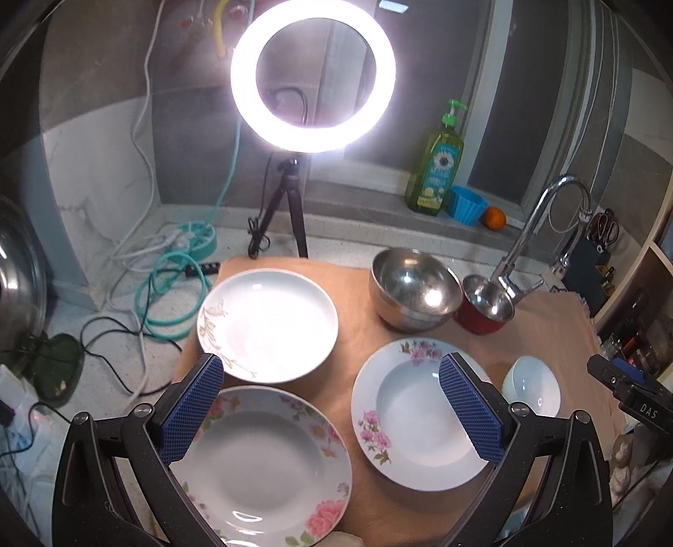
[request] Find the distance between pixel (524, 371) and the camera. In cm, please.
[reply] Approx. 27.7 centimeters.
[request] Quick one: depth of the pink-flower plate at (420, 414) in cm?
[reply] Approx. 25.8 centimeters.
[request] Between the gold-trimmed plate at (269, 324) and the rose plate at (264, 467), which is nearer the lens?
[reply] The rose plate.
[request] Find the real distance, not the image one, between the pink-flower plate at (420, 414) and the rose plate at (264, 467). In cm, please.
[reply] Approx. 18.2 centimeters.
[request] please estimate depth for pixel (338, 347)
In cm, please.
[reply] Approx. 32.3 centimeters.
